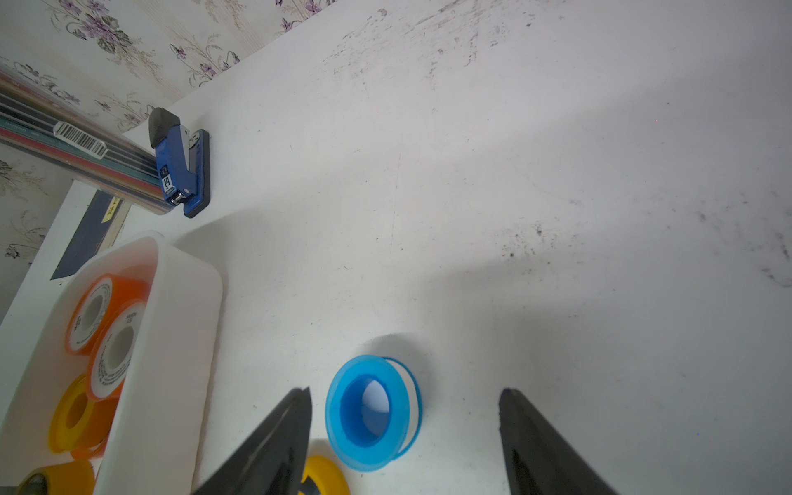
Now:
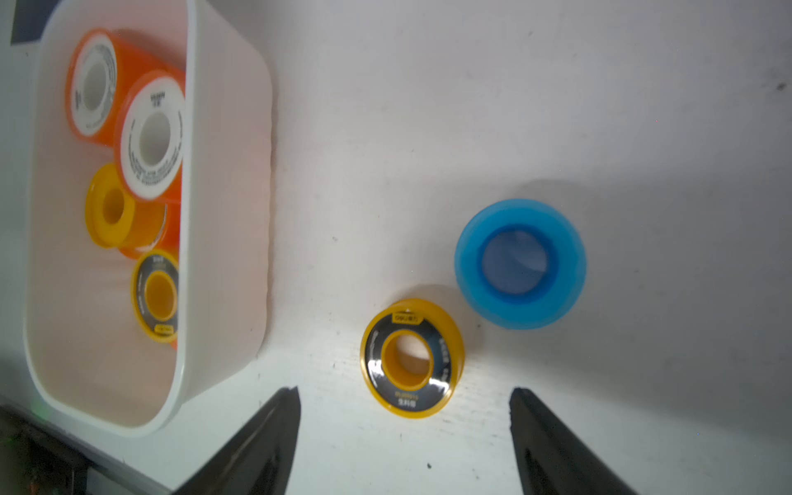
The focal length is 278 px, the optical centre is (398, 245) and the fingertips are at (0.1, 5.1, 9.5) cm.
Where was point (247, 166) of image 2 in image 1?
[188, 356]
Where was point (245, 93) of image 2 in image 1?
[194, 302]
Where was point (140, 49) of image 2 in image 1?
[132, 281]
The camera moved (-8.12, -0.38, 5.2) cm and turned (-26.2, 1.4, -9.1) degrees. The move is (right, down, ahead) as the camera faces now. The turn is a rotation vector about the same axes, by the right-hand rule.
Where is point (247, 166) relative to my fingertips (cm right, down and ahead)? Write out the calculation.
Same point in image 1: (188, 356)
Lens distortion: small
With the camera's turn undone = (188, 356) rotated by (26.2, -1.4, 9.1) degrees = (182, 191)
Parallax in x = 182 − 247 = -65 px
Pixels from centre = 182 − 398 = -216 px
Depth = (focal length × move right − pixels from centre × move ahead) ÷ parallax = (278 × (-8.12) − (-216) × 5.2) ÷ (-65) = (-2257.36 − (-1123.2)) ÷ (-65) = -1134.16 ÷ (-65) = 17.4 cm
Right of the camera ≈ -9.4 cm
Down from the camera ≈ -4.7 cm
From the fingertips = (right, down, depth) − fingertips = (-9.4, -4.7, 17.4) − (0.1, 5.1, 9.5) = (-9.5, -9.8, 7.9) cm
Between the fingers? no
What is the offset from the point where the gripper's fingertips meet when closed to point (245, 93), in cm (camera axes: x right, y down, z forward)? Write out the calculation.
Same point in image 1: (194, 302)
Lens distortion: small
With the camera's turn undone = (194, 302) rotated by (26.2, -1.4, 9.1) degrees = (179, 137)
Parallax in x = 179 − 245 = -66 px
Pixels from centre = 179 − 398 = -219 px
Depth = (focal length × move right − pixels from centre × move ahead) ÷ parallax = (278 × (-8.12) − (-219) × 5.2) ÷ (-66) = (-2257.36 − (-1138.8)) ÷ (-66) = -1118.56 ÷ (-66) = 16.9 cm
Right of the camera ≈ -9.3 cm
Down from the camera ≈ -8.6 cm
From the fingertips = (right, down, depth) − fingertips = (-9.3, -8.6, 16.9) − (0.1, 5.1, 9.5) = (-9.4, -13.7, 7.4) cm
Between the fingers? no
